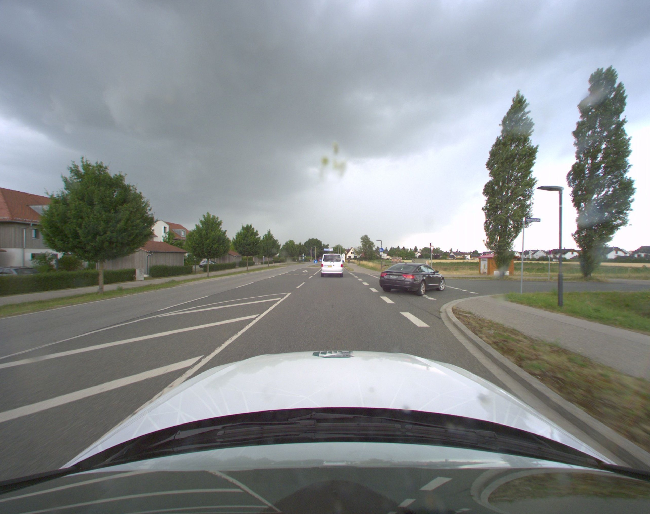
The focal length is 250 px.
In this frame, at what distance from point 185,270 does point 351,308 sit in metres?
31.0

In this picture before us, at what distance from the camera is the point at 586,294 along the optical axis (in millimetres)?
11838

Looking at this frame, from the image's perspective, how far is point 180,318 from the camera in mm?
6526

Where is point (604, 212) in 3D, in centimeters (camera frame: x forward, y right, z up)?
(1896, 2187, 340)

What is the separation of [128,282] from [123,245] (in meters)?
9.96

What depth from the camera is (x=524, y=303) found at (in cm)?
907

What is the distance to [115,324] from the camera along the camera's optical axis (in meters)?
6.06

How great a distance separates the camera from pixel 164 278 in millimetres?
26887

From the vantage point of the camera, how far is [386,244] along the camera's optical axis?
3290cm

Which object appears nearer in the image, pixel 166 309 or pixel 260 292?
pixel 166 309

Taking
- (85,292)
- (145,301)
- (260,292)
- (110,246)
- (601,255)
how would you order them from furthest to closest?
(601,255), (85,292), (110,246), (260,292), (145,301)

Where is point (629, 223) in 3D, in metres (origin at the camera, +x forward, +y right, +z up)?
(18.47, 23.24, 2.49)

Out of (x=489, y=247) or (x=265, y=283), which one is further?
(x=489, y=247)

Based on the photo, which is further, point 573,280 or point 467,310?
point 573,280

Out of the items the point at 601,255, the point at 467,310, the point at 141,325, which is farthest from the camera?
the point at 601,255

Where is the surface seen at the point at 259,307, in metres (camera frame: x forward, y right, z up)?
(7.77, -2.05, -1.55)

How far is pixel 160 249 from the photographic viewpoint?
1155 inches

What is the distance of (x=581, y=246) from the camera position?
2073cm

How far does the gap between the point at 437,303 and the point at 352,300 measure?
298cm

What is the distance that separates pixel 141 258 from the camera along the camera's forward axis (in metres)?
27.1

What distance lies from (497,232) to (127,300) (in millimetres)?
26201

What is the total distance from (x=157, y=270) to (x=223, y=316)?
25.4m

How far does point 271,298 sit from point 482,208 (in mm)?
20780
